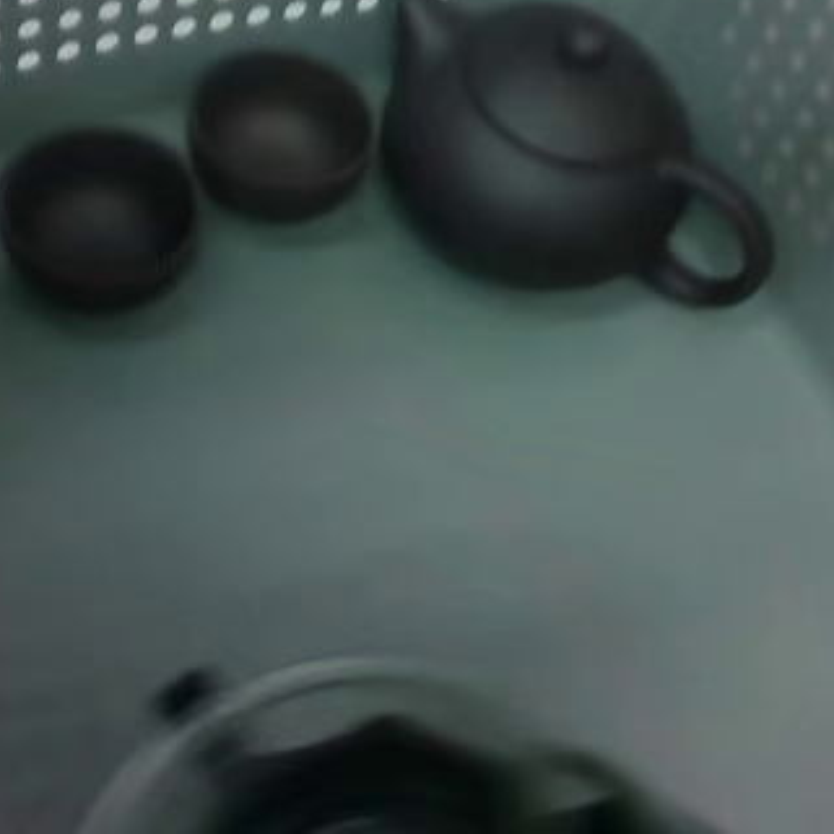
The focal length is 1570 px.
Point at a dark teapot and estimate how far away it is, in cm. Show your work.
Pixel: (541, 164)
Endpoints: (567, 286), (599, 15)
Apparent size = sqrt((599 - 567)^2 + (286 - 15)^2) = 273 px
Physical size ≈ 7.2 cm
Distance = focal length * physical size / apparent size = 1570 * 7.2 / 273 = 41.4 cm
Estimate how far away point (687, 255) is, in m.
0.434
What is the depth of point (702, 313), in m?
0.429
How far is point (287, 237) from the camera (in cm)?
41.7
